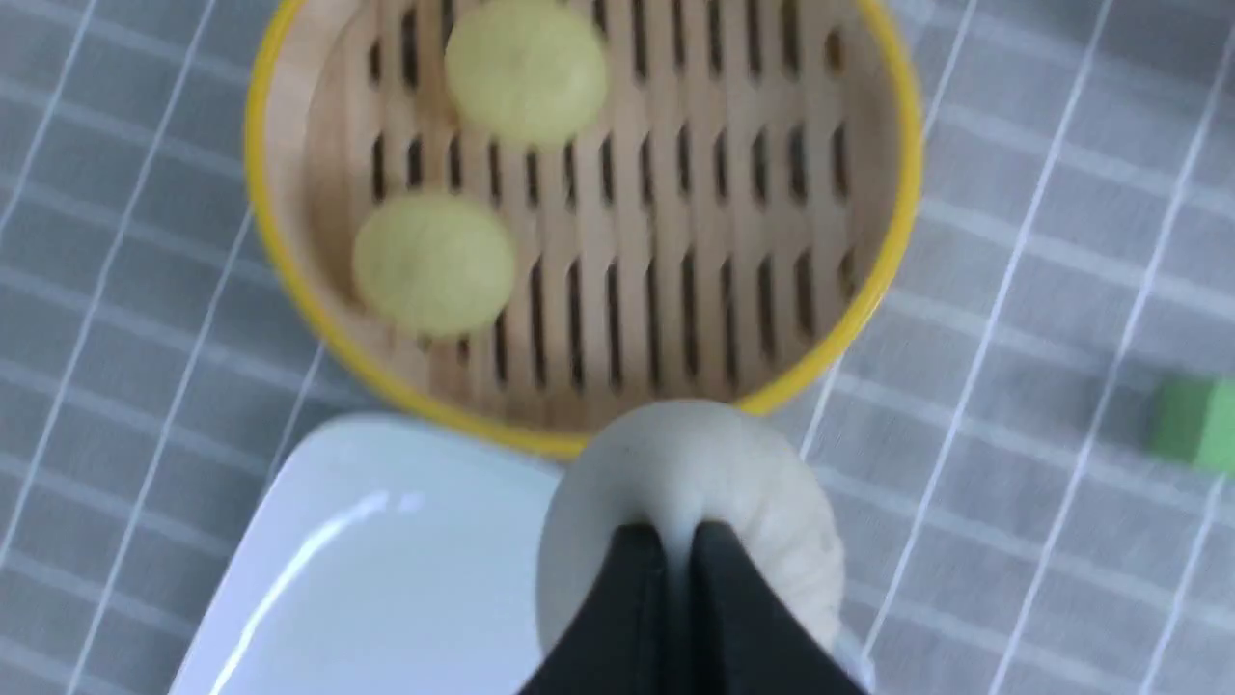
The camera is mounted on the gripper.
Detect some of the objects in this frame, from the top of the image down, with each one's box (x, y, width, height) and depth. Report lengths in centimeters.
1. bamboo steamer basket: [245, 0, 676, 459], 32.0 cm
2. green block: [1150, 376, 85, 97], 30.4 cm
3. white plate: [170, 415, 389, 280], 33.8 cm

